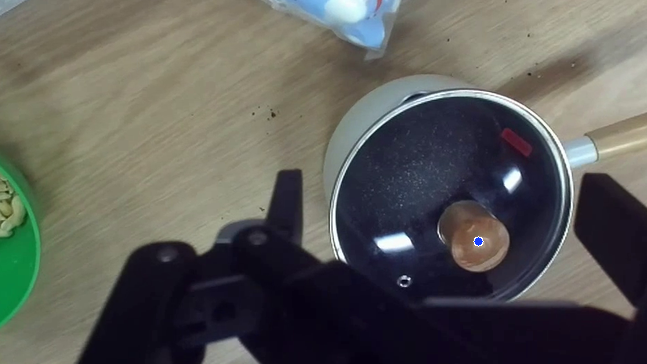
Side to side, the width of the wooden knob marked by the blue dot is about 1.3 inches.
